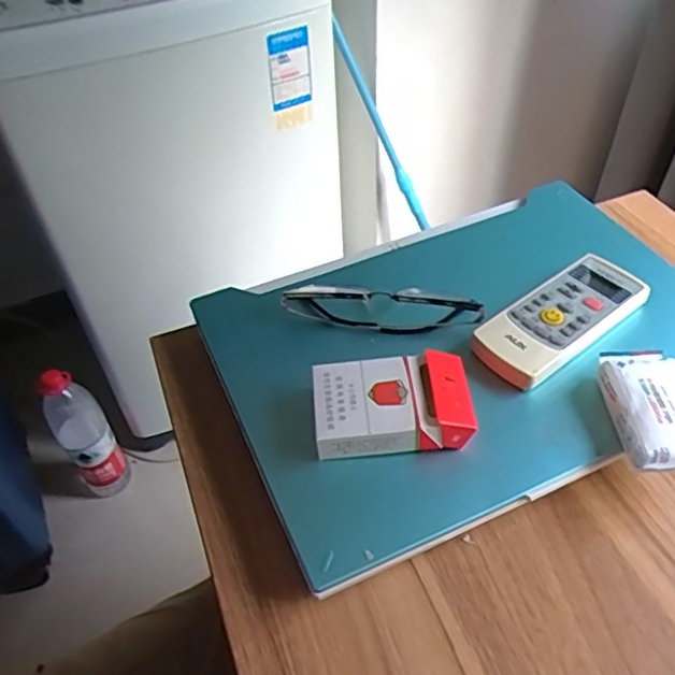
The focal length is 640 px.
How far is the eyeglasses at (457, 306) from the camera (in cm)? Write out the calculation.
Edges: (284, 306), (484, 314)
Physical size across the view ≈ 14.7 cm
Apparent size = √((484 − 284)² + (314 − 306)²) = 200 px
Distance from the camera = focal length × physical size / apparent size = 640 × 14.7 / 200 = 47.0 cm
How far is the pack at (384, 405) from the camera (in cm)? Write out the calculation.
Edges: (313, 411), (471, 399)
Physical size across the view ≈ 10.0 cm
Apparent size = √((471 − 313)² + (411 − 399)²) = 158 px
Distance from the camera = focal length × physical size / apparent size = 640 × 10.0 / 158 = 40.5 cm
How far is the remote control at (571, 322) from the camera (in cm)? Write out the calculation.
Edges: (489, 369), (626, 270)
Physical size across the view ≈ 11.9 cm
Apparent size = √((626 − 489)² + (369 − 270)²) = 169 px
Distance from the camera = focal length × physical size / apparent size = 640 × 11.9 / 169 = 45.1 cm
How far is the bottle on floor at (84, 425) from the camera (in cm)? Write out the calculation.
Edges: (50, 369), (114, 494)
Physical size across the view ≈ 26.2 cm
Apparent size = √((114 − 50)² + (494 − 369)²) = 140 px
Distance from the camera = focal length × physical size / apparent size = 640 × 26.2 / 140 = 119.8 cm
